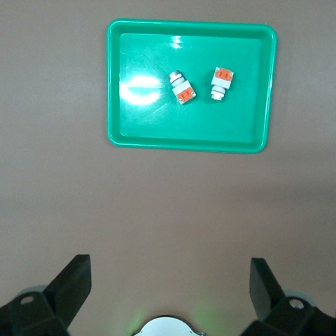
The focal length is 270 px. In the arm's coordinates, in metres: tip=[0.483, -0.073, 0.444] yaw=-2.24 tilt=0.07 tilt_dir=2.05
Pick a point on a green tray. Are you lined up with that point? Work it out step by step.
Green tray: pixel (191, 140)
Where the gripper would land: (188, 168)
Offset right in the image ≈ 0.008 m
Offset up in the image ≈ 0.065 m
Image right, in the arm's axes = (cos(yaw), sin(yaw)) = (cos(-2.24), sin(-2.24)) = (-0.620, -0.784)
Image up, in the arm's axes = (-sin(yaw), cos(yaw)) = (0.784, -0.620)
Move = offset right × image right + offset up × image up = 0.008 × (-0.620, -0.784) + 0.065 × (0.784, -0.620) = (0.046, -0.047) m
Target = tip + move = (0.483, -0.073) + (0.046, -0.047) = (0.529, -0.120) m
Distance to move = √(0.046² + (-0.047)²) = 0.066 m
Lined up (within 0.02 m)? 0.066 ≥ 0.02, so no
